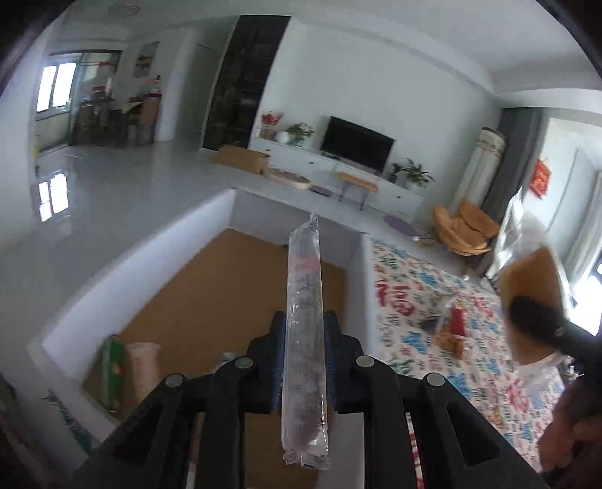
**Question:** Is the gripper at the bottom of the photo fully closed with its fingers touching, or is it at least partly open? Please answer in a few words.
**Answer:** At least partly open

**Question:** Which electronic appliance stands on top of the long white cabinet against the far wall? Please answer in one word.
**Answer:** Television

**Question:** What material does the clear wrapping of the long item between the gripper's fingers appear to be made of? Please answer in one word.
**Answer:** Plastic

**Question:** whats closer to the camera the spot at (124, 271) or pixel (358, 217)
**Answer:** spot at (124, 271)

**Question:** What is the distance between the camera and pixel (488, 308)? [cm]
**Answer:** 59

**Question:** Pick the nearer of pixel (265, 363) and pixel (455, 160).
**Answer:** pixel (265, 363)

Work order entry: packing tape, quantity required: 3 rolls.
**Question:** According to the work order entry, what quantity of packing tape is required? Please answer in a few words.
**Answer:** 3 rolls

